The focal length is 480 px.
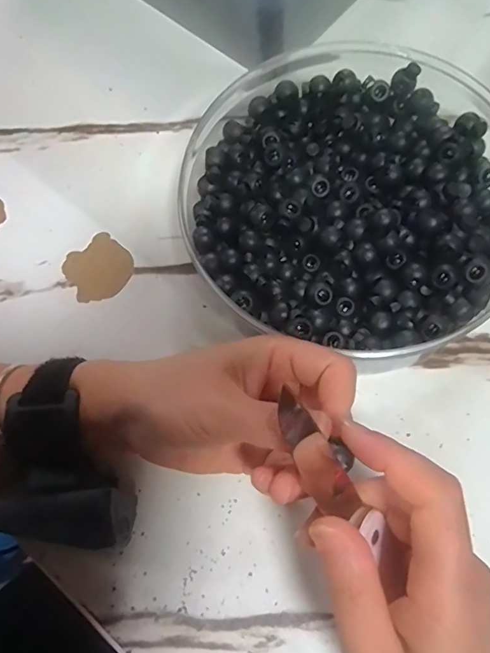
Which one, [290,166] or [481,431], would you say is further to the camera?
[290,166]

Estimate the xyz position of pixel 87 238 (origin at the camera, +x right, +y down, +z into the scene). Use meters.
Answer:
(-0.107, -0.059, 0.335)

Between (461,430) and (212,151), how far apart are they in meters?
0.226

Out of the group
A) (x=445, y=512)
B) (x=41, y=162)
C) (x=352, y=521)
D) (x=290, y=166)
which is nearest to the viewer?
(x=445, y=512)

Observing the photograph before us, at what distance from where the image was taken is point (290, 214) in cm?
28.7

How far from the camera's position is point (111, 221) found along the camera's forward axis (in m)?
0.340

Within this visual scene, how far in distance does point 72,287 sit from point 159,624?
8.31 inches

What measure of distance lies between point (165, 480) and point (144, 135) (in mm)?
244

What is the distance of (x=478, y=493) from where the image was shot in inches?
10.25

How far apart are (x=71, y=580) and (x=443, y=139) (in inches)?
13.30

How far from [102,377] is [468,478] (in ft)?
0.684

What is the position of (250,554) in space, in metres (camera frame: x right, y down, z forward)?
(0.003, 0.127, 0.260)

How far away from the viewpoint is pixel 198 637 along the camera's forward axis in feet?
0.813

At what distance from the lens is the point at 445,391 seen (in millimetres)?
284

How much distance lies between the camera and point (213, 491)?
10.75 inches

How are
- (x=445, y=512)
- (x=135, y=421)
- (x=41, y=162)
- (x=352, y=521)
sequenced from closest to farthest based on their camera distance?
(x=445, y=512), (x=352, y=521), (x=135, y=421), (x=41, y=162)

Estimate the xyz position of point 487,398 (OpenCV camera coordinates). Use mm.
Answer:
(146, 44, 280)

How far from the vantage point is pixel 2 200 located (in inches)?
13.78

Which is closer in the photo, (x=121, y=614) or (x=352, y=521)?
(x=352, y=521)

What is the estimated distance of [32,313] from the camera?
0.321 m

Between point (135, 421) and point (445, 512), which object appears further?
point (135, 421)

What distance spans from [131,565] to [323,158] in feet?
0.888

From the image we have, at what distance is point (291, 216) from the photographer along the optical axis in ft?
0.942
